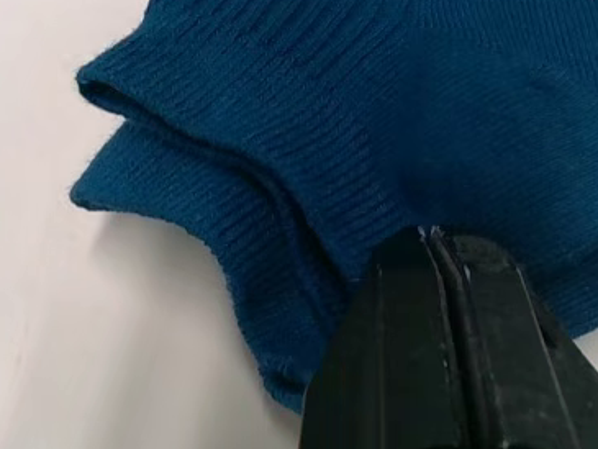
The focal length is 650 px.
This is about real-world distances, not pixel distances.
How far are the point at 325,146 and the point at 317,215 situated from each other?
1.1cm

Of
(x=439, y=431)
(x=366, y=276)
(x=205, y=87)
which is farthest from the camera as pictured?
(x=205, y=87)

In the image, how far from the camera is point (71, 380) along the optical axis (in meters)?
0.114

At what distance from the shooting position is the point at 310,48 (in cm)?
10.7

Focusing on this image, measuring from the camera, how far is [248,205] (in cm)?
9.9

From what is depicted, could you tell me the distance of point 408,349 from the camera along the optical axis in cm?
6.5

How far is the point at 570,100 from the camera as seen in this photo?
0.314 ft

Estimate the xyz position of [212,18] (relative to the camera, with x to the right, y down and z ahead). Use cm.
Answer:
(-1.4, -3.4, 10.7)

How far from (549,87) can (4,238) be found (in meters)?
0.104

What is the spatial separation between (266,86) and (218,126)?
11 millimetres

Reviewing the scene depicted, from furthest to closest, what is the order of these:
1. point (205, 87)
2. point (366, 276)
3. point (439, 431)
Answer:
point (205, 87)
point (366, 276)
point (439, 431)

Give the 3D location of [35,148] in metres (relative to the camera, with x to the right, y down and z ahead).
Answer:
(-0.055, -0.016, 0.143)

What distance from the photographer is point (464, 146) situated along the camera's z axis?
0.317ft

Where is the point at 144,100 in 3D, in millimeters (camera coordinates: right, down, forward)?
(-23, -19, 99)

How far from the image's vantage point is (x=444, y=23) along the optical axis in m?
0.109

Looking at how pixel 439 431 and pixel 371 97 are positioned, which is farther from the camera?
pixel 371 97

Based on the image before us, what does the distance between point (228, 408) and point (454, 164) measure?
0.168ft

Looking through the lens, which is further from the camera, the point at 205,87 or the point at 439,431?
the point at 205,87

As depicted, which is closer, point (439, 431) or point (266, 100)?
point (439, 431)

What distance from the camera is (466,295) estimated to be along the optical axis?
7.2cm

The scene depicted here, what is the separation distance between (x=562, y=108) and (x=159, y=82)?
0.202 ft

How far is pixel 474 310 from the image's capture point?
0.069m
